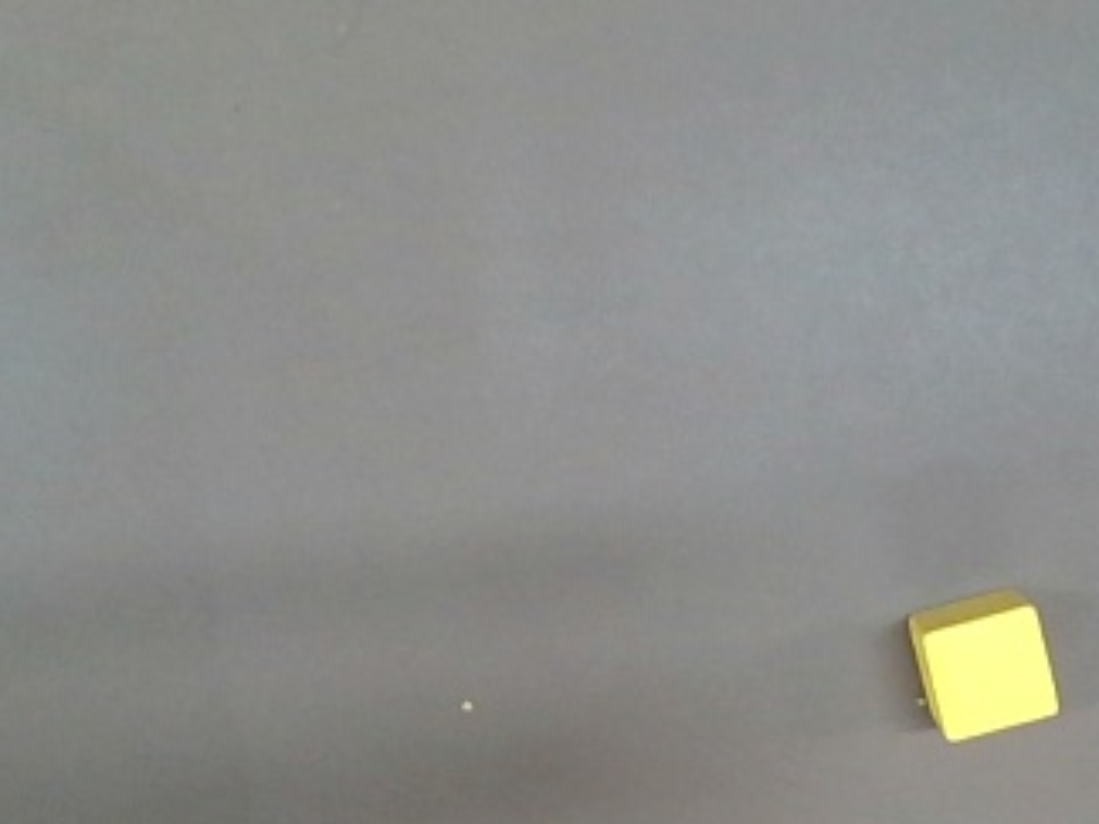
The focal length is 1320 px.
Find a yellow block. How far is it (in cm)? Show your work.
Pixel: (981, 649)
Edges: (968, 602), (1001, 726)
Apparent size = √((1001 − 968)² + (726 − 602)²) = 128 px
Physical size ≈ 5.5 cm
Distance from the camera = focal length × physical size / apparent size = 1320 × 5.5 / 128 = 56.7 cm
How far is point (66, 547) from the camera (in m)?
0.60
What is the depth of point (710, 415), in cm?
58.2
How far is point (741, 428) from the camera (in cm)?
58.3
